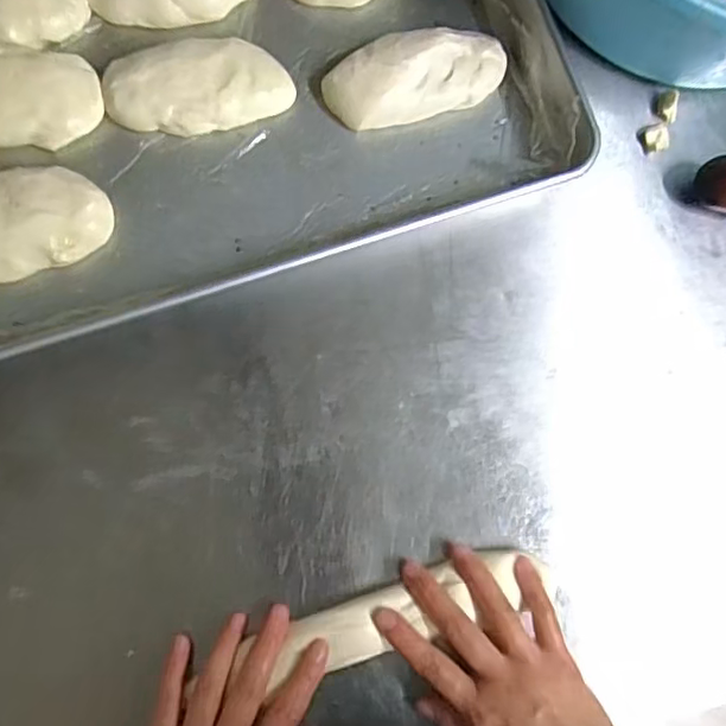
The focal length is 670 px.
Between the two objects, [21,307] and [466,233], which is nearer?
[21,307]

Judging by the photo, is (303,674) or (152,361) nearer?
(303,674)

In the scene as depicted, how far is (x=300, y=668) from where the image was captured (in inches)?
16.56

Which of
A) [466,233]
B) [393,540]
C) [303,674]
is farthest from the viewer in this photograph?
[466,233]

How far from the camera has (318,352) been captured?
1.567 ft

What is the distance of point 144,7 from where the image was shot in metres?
0.49

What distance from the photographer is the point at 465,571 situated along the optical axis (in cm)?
44.2

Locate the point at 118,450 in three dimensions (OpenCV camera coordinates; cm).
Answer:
(-16.9, 6.0, 46.3)

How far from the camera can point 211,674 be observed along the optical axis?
0.42 meters

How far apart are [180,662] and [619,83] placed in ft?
1.77

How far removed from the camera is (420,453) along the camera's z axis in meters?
0.48

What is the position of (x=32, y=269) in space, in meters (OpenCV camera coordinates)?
(-0.228, -0.064, 0.463)

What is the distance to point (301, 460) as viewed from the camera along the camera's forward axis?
1.540 ft

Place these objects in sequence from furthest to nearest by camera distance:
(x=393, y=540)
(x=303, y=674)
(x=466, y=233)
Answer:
(x=466, y=233) → (x=393, y=540) → (x=303, y=674)

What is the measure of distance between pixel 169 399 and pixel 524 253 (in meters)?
0.29

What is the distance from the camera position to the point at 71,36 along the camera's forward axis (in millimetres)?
499

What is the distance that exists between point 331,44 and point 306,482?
33.4cm

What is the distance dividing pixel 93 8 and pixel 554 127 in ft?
1.16

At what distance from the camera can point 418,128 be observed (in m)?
0.52

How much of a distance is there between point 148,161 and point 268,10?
0.15m

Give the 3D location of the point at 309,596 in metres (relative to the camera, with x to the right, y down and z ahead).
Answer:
(-0.036, 0.157, 0.451)

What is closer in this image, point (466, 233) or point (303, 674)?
point (303, 674)

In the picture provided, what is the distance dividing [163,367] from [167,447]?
5.6 cm
